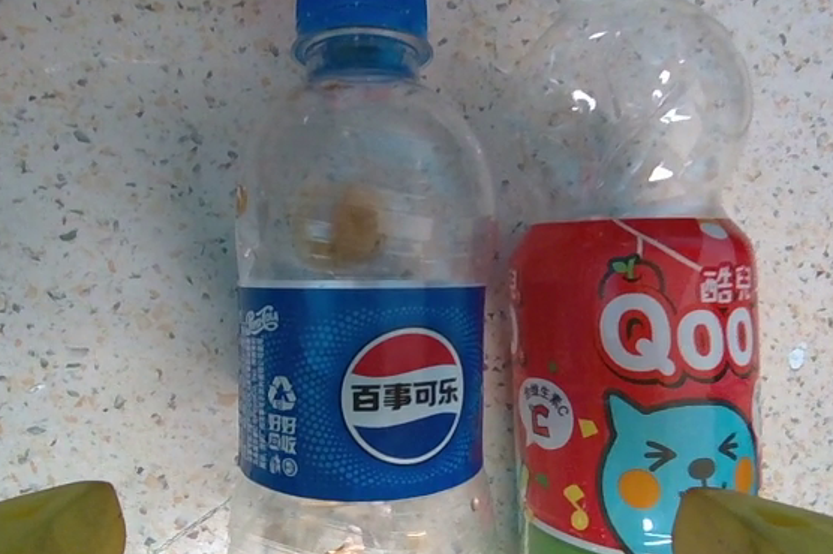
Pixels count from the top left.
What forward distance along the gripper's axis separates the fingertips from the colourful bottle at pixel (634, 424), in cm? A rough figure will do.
Roughly 4 cm.

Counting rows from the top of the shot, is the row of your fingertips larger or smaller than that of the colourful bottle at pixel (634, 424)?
The row number is larger for the fingertips.

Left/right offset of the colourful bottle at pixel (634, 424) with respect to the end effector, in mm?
Probably 53 mm right.

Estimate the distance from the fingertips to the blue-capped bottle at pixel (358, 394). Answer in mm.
About 26 mm from the blue-capped bottle at pixel (358, 394).

